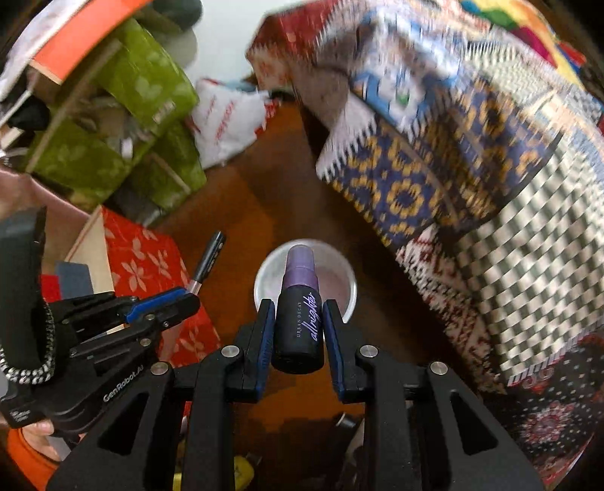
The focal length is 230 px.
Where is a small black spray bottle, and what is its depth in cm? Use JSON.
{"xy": [300, 321], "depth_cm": 10.5}
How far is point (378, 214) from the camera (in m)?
0.263
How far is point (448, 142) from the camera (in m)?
0.177
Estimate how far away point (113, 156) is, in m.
0.400
